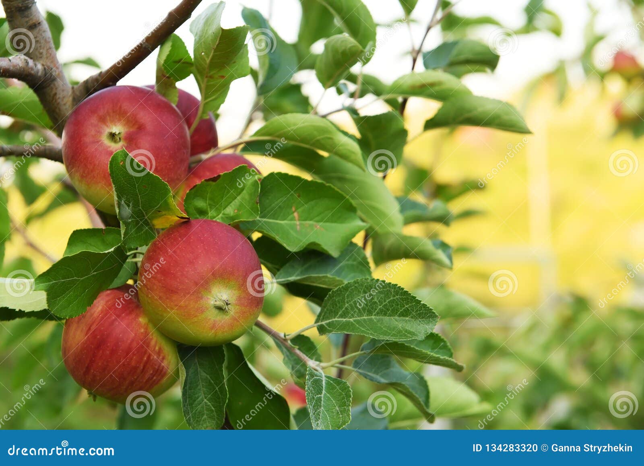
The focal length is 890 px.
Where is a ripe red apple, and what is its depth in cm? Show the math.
Location: (127, 132)
Opposite edges: (62, 157), (183, 123)
Apparent span = √((183 - 62)² + (157 - 123)²) = 126 px
Real span ≈ 7.3 cm
Depth = focal length × real span / apparent span = 890 × 7.3 / 126 = 51.6 cm
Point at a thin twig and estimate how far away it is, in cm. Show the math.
Location: (287, 344)
Opposite edges: (256, 322), (318, 369)
Apparent span = √((318 - 256)² + (369 - 322)²) = 78 px
Real span ≈ 4.7 cm
Depth = focal length × real span / apparent span = 890 × 4.7 / 78 = 53.6 cm
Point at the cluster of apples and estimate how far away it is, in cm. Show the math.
Location: (173, 266)
Opposite edges: (150, 88), (160, 392)
Apparent span = √((160 - 150)² + (392 - 88)²) = 304 px
Real span ≈ 17.5 cm
Depth = focal length × real span / apparent span = 890 × 17.5 / 304 = 51.2 cm
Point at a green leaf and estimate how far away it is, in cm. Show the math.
Location: (305, 215)
Opposite edges: (260, 201), (363, 229)
Apparent span = √((363 - 260)² + (229 - 201)²) = 107 px
Real span ≈ 6.6 cm
Depth = focal length × real span / apparent span = 890 × 6.6 / 107 = 54.9 cm
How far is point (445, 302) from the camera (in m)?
0.677
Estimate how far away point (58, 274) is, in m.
0.476
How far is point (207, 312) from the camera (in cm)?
49.2
